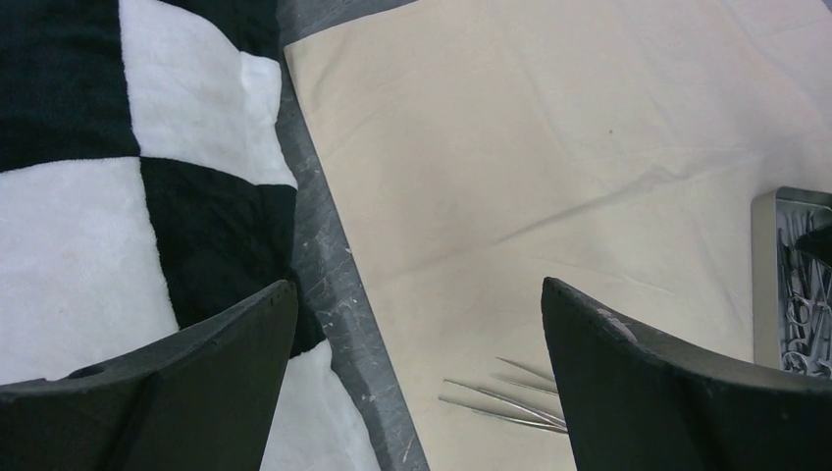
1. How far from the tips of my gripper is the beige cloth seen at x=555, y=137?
35.2 cm
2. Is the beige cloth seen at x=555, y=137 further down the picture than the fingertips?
no
